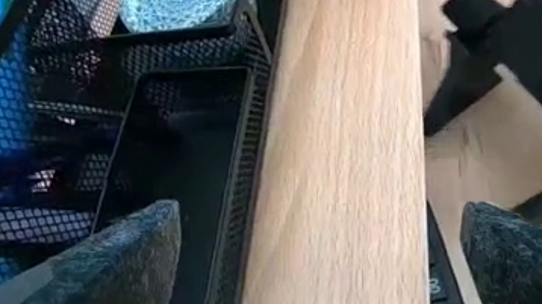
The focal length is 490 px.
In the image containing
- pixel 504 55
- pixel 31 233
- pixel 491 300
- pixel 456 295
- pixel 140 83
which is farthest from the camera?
pixel 456 295

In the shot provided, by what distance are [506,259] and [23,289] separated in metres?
0.08

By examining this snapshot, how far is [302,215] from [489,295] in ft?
0.35

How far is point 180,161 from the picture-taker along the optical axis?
21.1cm

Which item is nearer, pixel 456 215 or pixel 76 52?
pixel 76 52

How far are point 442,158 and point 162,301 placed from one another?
29.4cm

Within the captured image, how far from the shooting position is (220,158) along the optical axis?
8.18 inches

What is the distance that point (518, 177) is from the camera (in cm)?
32.9

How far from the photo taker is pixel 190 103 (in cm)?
22.0

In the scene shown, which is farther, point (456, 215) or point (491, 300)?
point (456, 215)

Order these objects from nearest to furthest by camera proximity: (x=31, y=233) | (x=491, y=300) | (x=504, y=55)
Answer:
(x=491, y=300), (x=31, y=233), (x=504, y=55)

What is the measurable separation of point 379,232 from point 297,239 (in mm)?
32

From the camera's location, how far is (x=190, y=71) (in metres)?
0.20

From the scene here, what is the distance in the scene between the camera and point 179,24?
0.21 m

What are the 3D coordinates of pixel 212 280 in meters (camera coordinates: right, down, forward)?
(-0.019, 0.042, 0.161)

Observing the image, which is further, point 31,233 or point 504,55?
point 504,55

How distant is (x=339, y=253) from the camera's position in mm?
185

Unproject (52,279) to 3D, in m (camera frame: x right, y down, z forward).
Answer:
(-0.031, 0.018, 0.070)

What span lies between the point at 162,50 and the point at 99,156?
1.97 inches

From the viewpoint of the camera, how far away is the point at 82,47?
0.19m

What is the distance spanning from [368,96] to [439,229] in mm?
149

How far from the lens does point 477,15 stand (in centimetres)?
30.9

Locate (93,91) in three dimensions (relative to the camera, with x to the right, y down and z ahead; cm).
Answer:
(-7.2, -2.5, 20.0)
